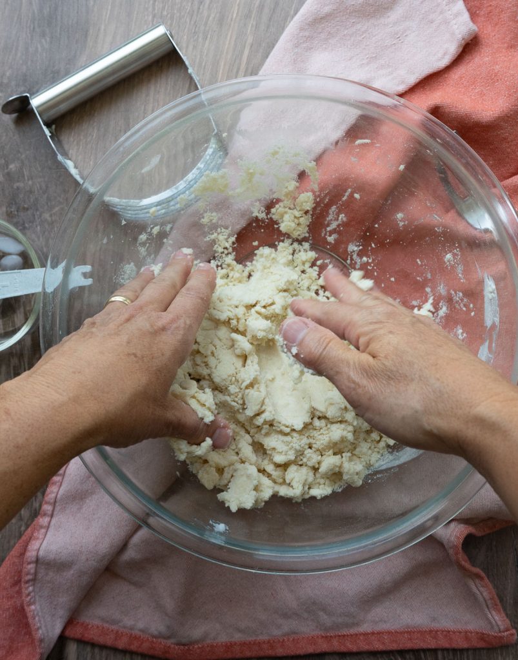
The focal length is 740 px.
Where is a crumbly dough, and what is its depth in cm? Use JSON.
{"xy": [269, 388], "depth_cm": 49.9}
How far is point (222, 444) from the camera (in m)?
0.47
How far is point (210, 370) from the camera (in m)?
0.48
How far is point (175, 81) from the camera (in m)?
0.54
